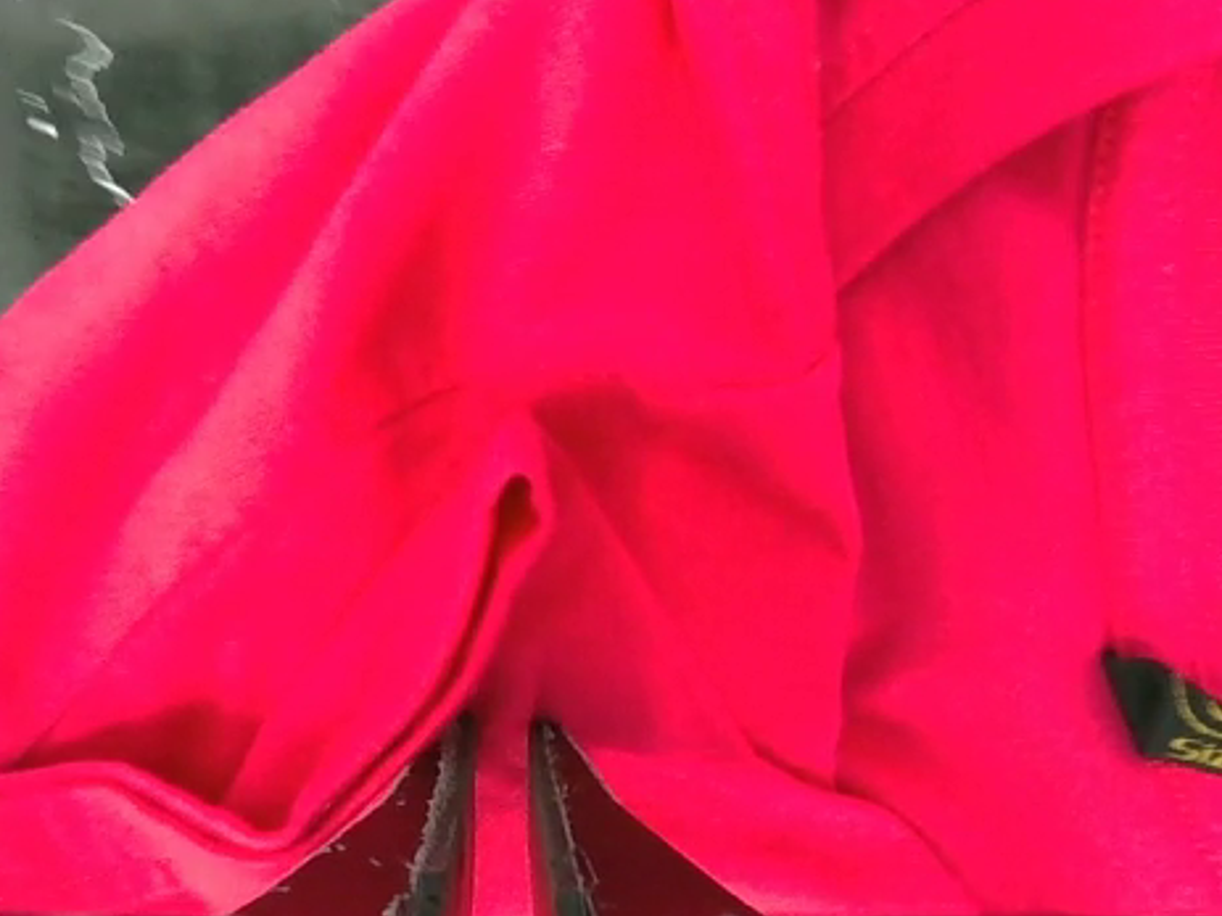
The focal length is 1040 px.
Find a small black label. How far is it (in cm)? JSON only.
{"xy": [1181, 724], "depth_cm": 13.3}
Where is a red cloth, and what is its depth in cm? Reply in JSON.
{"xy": [724, 368], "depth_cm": 12.9}
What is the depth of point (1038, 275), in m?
0.126
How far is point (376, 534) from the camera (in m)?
0.146
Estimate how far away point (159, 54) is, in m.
0.138
